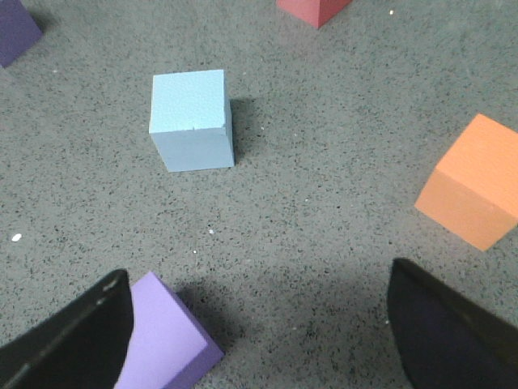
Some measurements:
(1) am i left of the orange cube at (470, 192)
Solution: Yes
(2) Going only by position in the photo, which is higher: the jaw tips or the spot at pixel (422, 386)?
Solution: The jaw tips
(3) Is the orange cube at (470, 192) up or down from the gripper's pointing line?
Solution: down
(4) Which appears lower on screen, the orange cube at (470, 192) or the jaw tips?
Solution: The jaw tips
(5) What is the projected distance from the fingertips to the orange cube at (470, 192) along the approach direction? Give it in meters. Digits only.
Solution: 0.150
